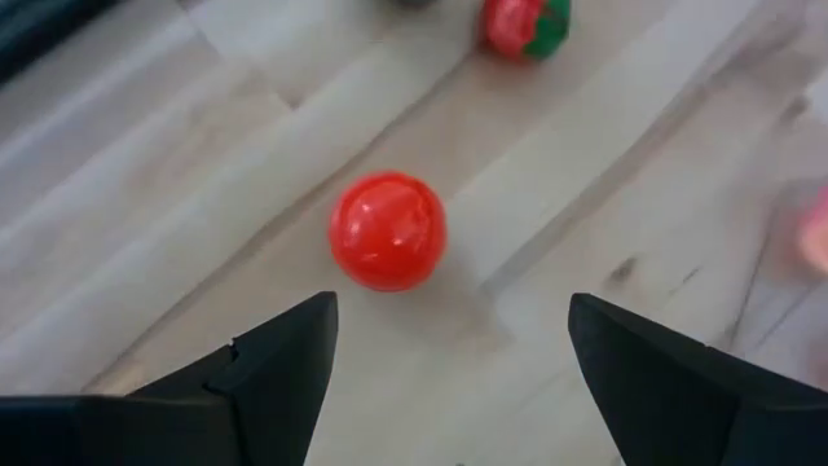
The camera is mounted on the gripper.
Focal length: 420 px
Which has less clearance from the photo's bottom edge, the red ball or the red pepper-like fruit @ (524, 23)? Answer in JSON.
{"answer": "the red ball"}
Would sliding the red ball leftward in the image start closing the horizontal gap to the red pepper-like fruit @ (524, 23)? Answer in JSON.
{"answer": "no"}
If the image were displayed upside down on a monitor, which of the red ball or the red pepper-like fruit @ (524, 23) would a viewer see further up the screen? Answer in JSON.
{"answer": "the red ball"}
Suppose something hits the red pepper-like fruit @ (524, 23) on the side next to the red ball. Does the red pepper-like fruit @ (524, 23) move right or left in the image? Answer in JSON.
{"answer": "right"}
